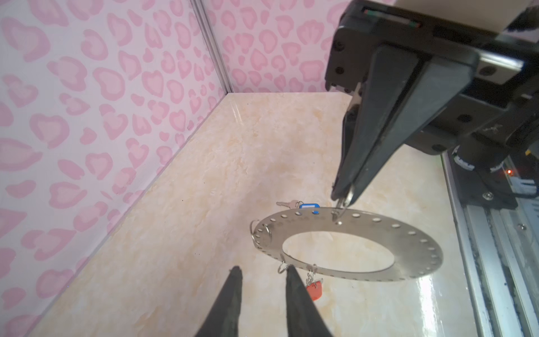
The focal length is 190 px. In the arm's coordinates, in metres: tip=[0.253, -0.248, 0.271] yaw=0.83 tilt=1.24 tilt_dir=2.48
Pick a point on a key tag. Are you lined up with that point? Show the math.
Key tag: pixel (313, 283)
Going straight down, the gripper lands at: (302, 331)
Offset right in the picture ~ 0.027 m
Offset up in the picture ~ 0.056 m
Picture right, in the arm's axes = (cos(yaw), sin(yaw)) = (cos(0.83), sin(0.83)) = (0.675, 0.738)
Picture up, in the arm's axes = (-sin(yaw), cos(yaw)) = (-0.738, 0.675)
Move = offset right * picture right + offset up * picture up = 0.027 * (0.675, 0.738) + 0.056 * (-0.738, 0.675) = (-0.023, 0.058) m
New position = tip + move = (0.253, -0.248) + (-0.023, 0.058) = (0.230, -0.190) m
Length of the move = sqrt((-0.023)**2 + 0.058**2) = 0.062 m
Lined up (within 0.02 m)? 0.062 >= 0.02, so no
